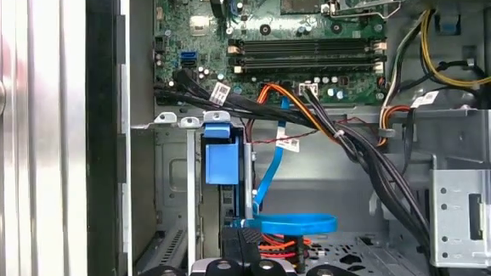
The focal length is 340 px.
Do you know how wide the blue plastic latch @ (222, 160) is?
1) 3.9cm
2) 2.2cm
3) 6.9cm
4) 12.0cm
2
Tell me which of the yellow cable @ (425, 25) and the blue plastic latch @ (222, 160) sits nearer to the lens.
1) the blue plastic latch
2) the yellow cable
1
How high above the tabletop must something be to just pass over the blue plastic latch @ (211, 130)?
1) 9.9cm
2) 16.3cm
2
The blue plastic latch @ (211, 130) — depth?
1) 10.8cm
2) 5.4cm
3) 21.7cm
3
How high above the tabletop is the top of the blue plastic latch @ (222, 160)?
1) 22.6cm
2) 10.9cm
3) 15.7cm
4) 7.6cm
3
